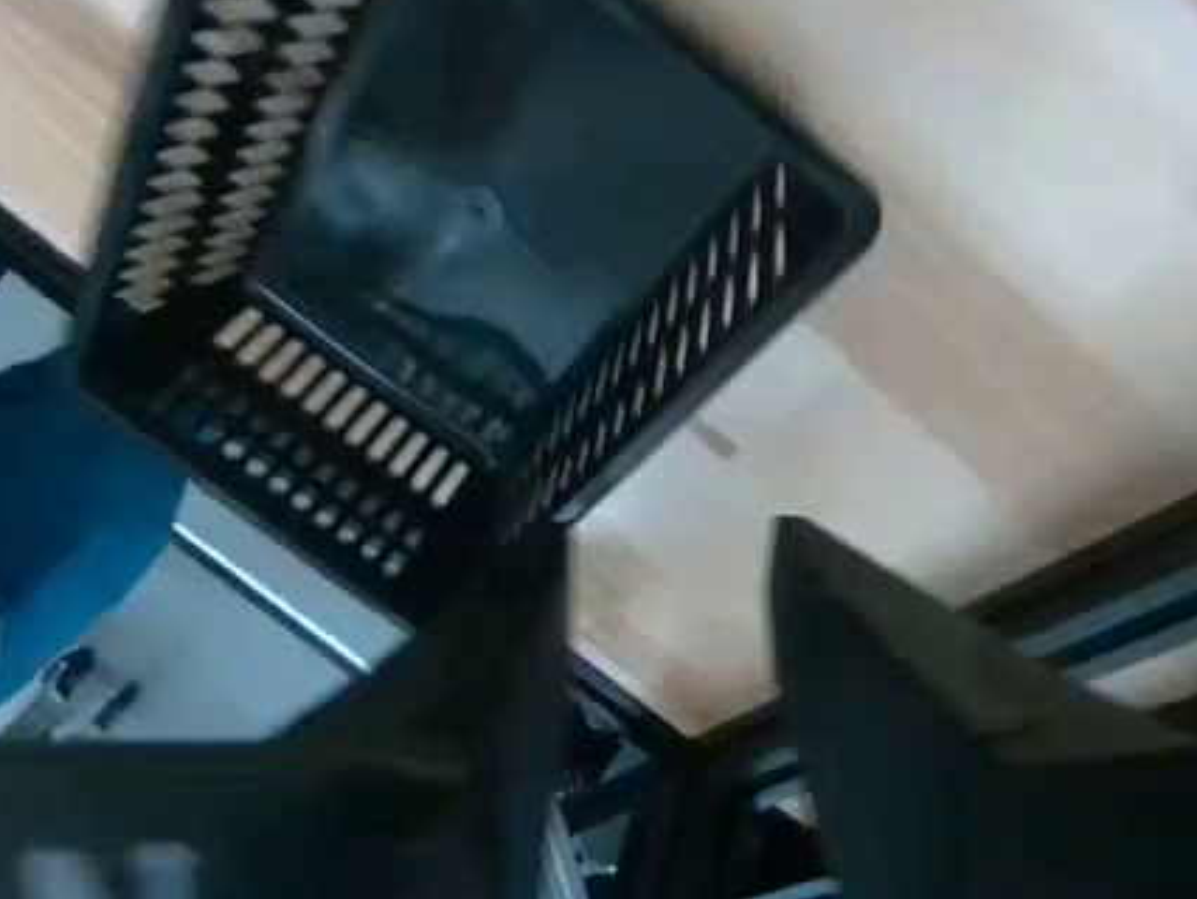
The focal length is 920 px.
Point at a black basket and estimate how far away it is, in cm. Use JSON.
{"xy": [476, 226], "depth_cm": 21.6}
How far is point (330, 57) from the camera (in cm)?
19.4
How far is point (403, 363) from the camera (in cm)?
24.6
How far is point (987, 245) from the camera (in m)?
0.18
